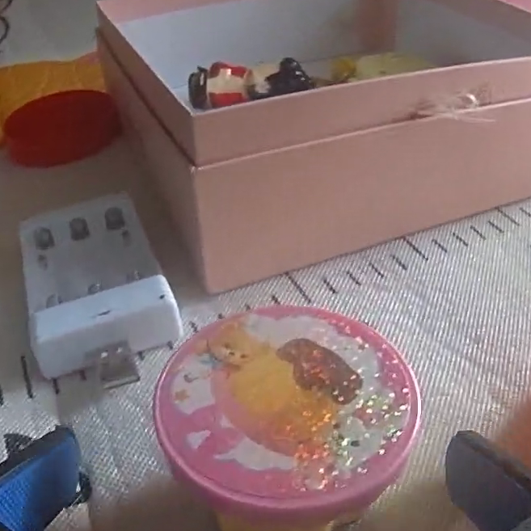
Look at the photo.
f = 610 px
**Reading the image line by line, starting at the top like a page of text, which of the white battery charger or the red lid comes earlier?**
The red lid

**If the robot collected items in top-down order as shown in the photo, which of the red lid or the white battery charger would be collected earlier?**
The red lid

**Which side of centre, left or right, is the only one the white battery charger is present in?**
Left

**Making a collage where they overlap and the real depth order is kept, which of the red lid or the white battery charger goes in front?**
The white battery charger

**If the robot kept only the left half of the image, would the red lid still be visible?**
Yes

